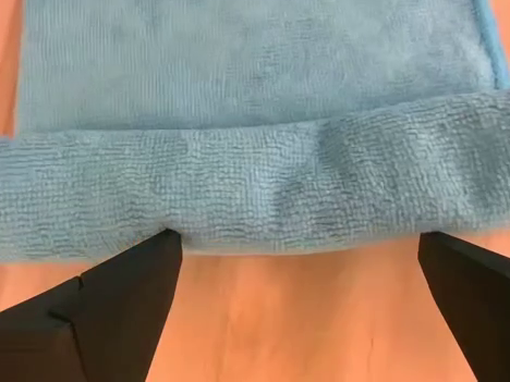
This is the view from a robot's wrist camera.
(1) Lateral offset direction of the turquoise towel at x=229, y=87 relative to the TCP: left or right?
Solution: left
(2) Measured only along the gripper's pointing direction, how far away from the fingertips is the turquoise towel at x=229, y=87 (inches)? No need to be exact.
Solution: 2
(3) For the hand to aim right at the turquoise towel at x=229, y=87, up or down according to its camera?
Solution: up
